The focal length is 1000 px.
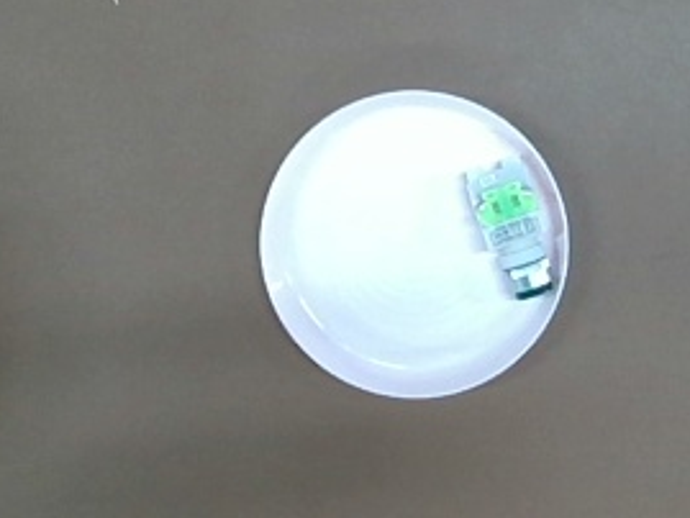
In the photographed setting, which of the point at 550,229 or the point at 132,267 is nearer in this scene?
the point at 550,229

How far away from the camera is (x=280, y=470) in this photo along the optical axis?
2.085 feet

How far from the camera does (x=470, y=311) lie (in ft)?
1.979

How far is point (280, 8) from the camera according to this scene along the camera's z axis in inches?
23.87

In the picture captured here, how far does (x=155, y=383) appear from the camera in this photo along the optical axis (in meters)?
0.641

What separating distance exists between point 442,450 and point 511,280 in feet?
0.397

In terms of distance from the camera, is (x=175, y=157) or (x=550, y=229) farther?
(x=175, y=157)

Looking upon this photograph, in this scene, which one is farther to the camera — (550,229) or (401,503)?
(401,503)

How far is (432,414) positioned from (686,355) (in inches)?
6.35

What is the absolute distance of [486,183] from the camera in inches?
22.93

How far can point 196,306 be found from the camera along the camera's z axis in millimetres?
633

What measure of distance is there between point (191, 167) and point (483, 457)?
255mm

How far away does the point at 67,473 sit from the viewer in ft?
2.152

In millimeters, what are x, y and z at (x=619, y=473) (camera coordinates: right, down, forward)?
(172, 134, 605)

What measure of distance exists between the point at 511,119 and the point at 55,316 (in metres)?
0.311

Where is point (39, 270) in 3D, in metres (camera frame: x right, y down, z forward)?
(-0.190, 0.008, 0.645)

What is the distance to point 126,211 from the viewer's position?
2.075 ft

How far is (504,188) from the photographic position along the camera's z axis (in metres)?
0.573

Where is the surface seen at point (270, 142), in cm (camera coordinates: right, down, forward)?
(-4.4, -7.1, 61.6)

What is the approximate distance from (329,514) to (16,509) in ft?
0.670

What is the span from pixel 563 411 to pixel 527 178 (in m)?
0.148
